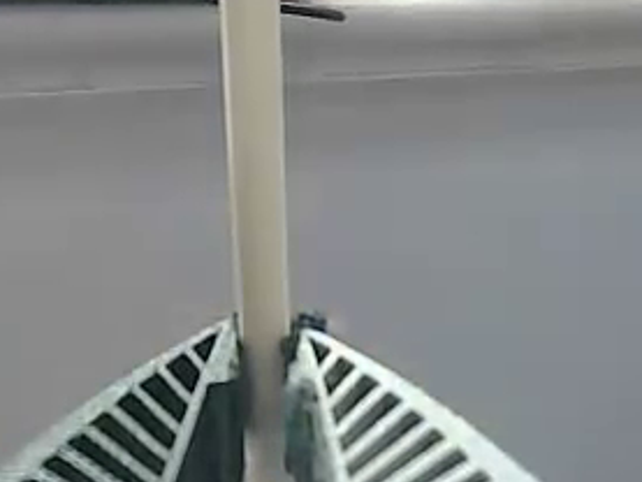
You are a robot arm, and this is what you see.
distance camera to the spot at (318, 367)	0.12 m
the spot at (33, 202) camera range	0.38 m
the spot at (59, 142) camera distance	0.37 m
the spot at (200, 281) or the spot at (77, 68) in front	the spot at (77, 68)
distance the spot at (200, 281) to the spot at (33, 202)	0.07 m
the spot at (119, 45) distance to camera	0.34 m
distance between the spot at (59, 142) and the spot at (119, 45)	0.05 m
